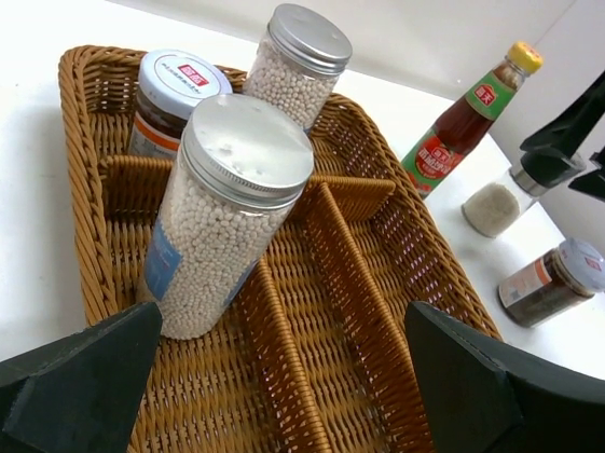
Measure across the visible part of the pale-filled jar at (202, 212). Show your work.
Physical size: about 5.4 cm
Endpoints: (165, 194), (267, 245)
Size in pixels = sqrt((267 - 165)^2 + (245 - 194)^2) = 114 px
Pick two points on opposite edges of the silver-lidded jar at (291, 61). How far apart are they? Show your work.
Physical size: about 5.6 cm
Endpoints: (260, 44), (334, 86)
Size in pixels = sqrt((334 - 260)^2 + (86 - 44)^2) = 85 px
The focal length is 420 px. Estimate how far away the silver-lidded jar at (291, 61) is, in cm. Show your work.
Depth = focal length * physical size / size in pixels = 420 * 5.6 / 85 = 27.7 cm
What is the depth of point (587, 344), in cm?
50.7
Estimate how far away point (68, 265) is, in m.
0.277
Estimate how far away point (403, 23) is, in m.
0.638
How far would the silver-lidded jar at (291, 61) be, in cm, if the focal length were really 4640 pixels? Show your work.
Depth = focal length * physical size / size in pixels = 4640 * 5.6 / 85 = 305.7 cm
